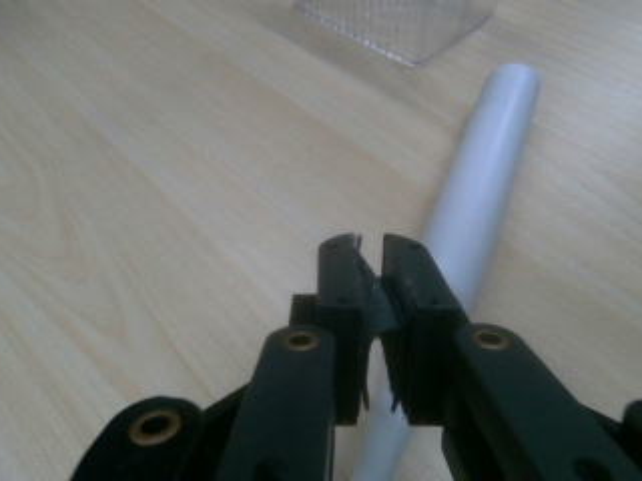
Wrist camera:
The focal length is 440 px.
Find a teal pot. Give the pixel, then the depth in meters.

There isn't a teal pot in this view.

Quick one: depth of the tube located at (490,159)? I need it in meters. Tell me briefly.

Depth: 0.170 m.

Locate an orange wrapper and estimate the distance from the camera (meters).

I can't find the orange wrapper in this picture.

